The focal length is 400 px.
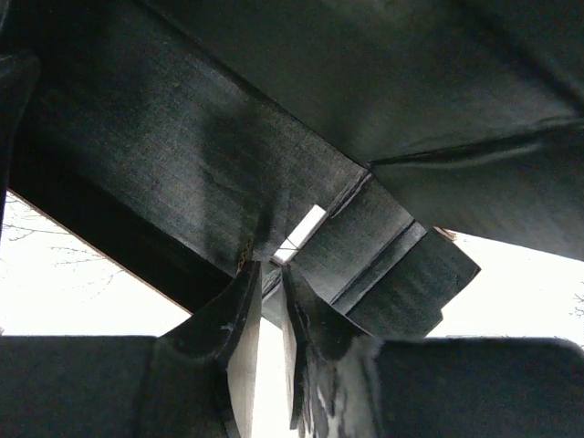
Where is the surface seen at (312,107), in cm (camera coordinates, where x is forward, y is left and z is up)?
(13.8, -0.7, 3.9)

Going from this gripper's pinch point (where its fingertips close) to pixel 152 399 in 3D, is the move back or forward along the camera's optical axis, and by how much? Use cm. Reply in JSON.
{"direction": "back", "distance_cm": 11.5}

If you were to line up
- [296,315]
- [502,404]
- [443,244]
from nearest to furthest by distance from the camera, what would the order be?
1. [502,404]
2. [296,315]
3. [443,244]

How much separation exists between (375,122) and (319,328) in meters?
0.077

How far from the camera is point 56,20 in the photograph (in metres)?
0.133

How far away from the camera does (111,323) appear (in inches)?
7.11

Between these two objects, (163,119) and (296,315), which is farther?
(163,119)

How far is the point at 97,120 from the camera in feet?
0.480

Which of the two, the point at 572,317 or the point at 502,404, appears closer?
the point at 502,404

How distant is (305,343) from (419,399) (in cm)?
4.8

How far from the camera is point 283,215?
154 millimetres

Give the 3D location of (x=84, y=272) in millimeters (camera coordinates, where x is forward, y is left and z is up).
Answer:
(172, 93, -24)

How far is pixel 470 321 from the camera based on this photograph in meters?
0.166

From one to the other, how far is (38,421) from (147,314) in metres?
0.158

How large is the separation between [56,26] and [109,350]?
0.145 metres

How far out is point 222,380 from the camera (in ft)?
0.172

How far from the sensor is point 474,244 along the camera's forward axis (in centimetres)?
15.4

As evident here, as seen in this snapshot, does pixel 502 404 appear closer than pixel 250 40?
Yes

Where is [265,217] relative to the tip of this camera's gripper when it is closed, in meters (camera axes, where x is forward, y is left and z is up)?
(0.005, 0.003, 0.021)

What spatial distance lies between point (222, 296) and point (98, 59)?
0.099 meters

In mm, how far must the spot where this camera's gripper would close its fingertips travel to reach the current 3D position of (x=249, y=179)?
36

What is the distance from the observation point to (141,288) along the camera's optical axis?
173 mm

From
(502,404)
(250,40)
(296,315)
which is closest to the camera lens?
(502,404)

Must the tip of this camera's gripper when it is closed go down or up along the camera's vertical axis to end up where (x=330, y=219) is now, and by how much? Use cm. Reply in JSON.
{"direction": "up", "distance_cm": 2.0}

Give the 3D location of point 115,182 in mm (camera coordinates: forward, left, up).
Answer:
(154, 71, 14)

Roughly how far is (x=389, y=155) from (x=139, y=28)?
0.097 meters

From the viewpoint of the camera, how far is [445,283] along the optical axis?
155mm
